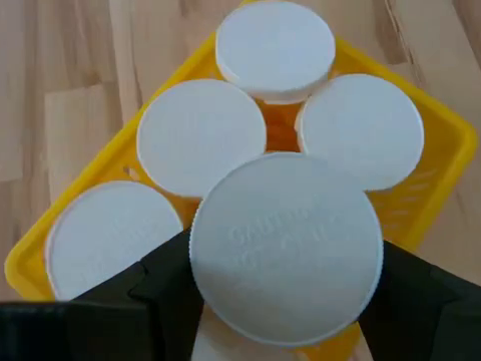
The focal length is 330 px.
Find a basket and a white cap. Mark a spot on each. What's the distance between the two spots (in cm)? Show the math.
Basket: at (409, 205), depth ≈ 12.3 cm
White cap: at (275, 38), depth ≈ 12.3 cm
Offset in the image plane ≈ 8.1 cm
Depth offset = 12.3 - 12.3 = 0.0 cm
Distance = sqrt(offset in the image plane^2 + depth offset^2) = sqrt(8.1^2 + 0.0^2) = 8.1 cm
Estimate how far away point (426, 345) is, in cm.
6.3
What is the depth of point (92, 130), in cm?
18.4
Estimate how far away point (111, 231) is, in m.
0.104
